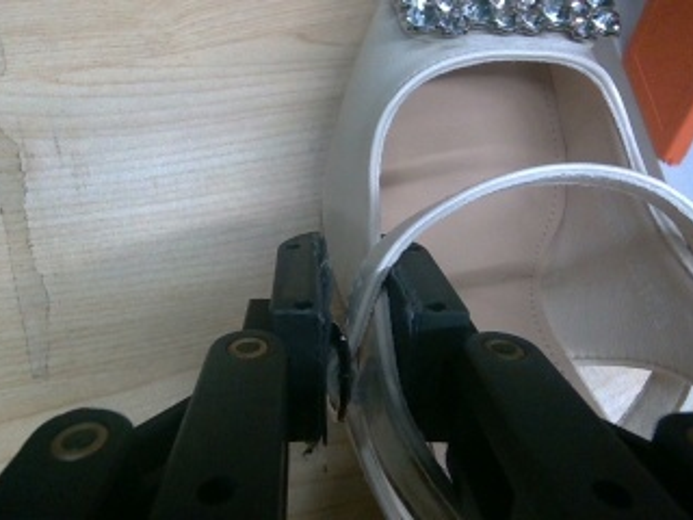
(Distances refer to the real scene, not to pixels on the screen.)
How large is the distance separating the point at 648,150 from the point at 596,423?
121 mm

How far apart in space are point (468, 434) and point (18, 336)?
0.424ft

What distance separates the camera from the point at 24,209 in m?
0.14

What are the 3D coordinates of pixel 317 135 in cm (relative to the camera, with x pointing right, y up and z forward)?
(-1.0, 4.1, 15.4)

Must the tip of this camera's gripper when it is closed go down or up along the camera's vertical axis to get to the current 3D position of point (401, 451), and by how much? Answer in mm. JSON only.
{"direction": "down", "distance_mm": 26}

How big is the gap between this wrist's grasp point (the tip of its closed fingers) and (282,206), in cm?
4.7

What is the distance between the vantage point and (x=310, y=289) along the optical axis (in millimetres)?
85

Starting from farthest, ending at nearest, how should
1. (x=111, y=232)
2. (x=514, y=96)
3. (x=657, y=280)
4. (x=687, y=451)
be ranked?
(x=514, y=96)
(x=111, y=232)
(x=657, y=280)
(x=687, y=451)

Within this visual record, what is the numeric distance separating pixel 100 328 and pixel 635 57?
7.16 inches

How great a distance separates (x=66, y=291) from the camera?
0.13 m

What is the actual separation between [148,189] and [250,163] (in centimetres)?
3.3

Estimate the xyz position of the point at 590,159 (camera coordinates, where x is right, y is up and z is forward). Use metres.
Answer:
(0.077, 0.032, 0.156)

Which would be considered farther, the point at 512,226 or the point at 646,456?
the point at 512,226

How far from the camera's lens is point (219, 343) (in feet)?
0.24

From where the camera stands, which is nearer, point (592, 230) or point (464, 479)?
point (464, 479)

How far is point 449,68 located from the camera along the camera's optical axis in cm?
11.2

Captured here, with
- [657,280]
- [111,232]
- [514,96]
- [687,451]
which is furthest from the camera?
[514,96]

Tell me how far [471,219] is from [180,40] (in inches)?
4.39

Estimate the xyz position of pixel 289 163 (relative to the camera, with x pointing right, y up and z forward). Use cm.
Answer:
(-1.9, 3.1, 15.1)

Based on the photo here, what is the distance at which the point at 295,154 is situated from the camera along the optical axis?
151mm

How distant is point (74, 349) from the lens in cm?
13.2

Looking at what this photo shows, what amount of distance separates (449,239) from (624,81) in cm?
7.4

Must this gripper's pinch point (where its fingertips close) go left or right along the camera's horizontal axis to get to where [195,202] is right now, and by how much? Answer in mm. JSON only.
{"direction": "left", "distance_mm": 48}

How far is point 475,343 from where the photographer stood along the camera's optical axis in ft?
0.25

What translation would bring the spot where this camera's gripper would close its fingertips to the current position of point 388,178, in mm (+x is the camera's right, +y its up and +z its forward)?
(13, 32, 39)

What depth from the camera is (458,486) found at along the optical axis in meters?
0.07

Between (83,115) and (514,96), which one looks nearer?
(83,115)
